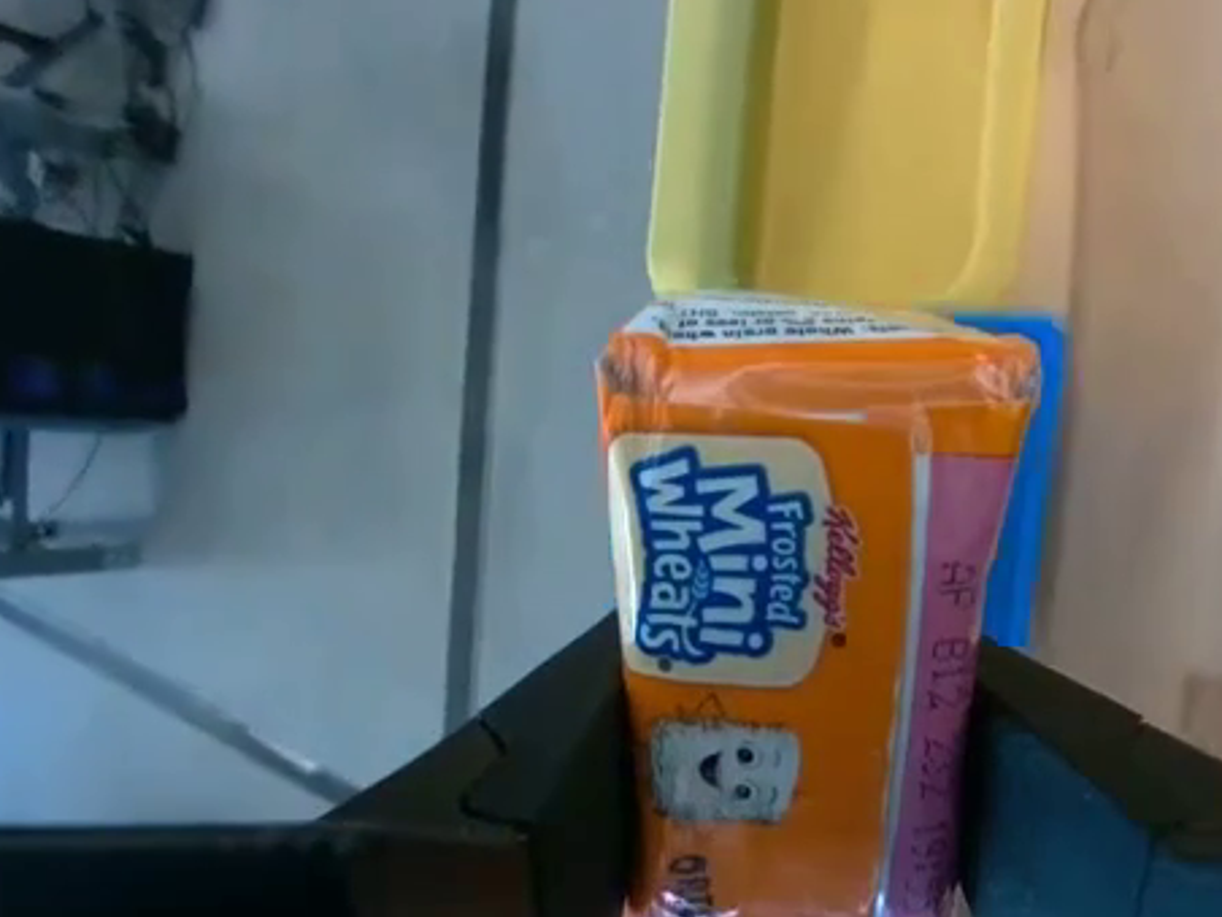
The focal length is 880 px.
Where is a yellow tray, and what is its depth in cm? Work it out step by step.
Pixel: (847, 109)
Endpoints: (660, 136), (1030, 154)
Size in the image = √((1030 − 660)² + (154 − 136)²) = 370 px
Actual size ≈ 13.7 cm
Distance from the camera = focal length × actual size / size in the image = 880 × 13.7 / 370 = 32.6 cm
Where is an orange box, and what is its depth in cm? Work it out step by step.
Pixel: (812, 420)
Endpoints: (623, 632), (977, 632)
Size in the image = 977 − 623 = 354 px
Actual size ≈ 3.3 cm
Distance from the camera = focal length × actual size / size in the image = 880 × 3.3 / 354 = 8.2 cm
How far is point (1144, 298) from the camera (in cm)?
29.5
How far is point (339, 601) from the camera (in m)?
1.933
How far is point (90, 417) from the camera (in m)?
2.153
